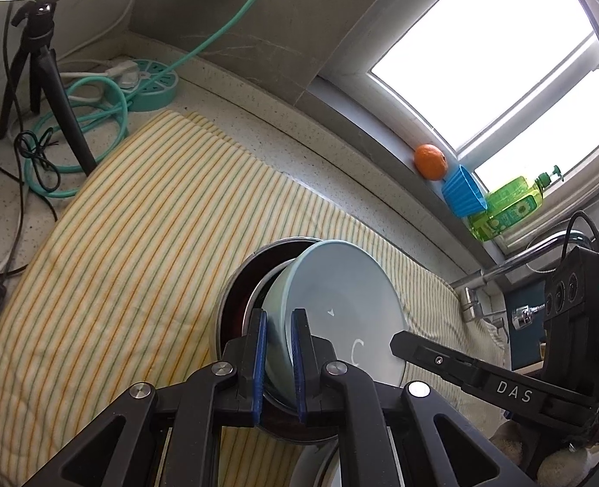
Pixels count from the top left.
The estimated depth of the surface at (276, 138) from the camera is 16.5 inches.
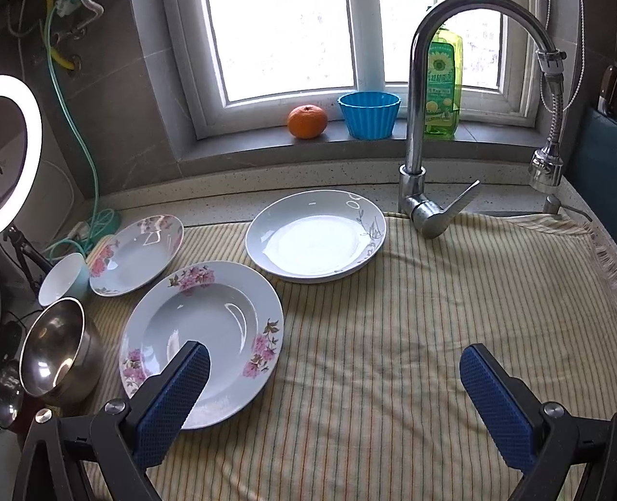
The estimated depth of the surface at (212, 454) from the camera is 8.7 inches.
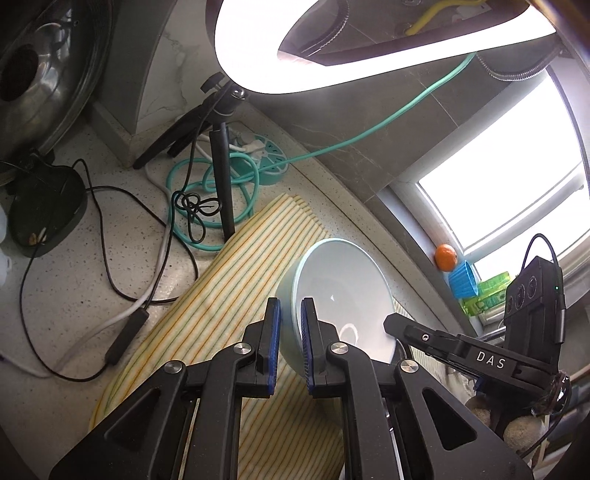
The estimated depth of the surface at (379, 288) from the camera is 7.1 inches.
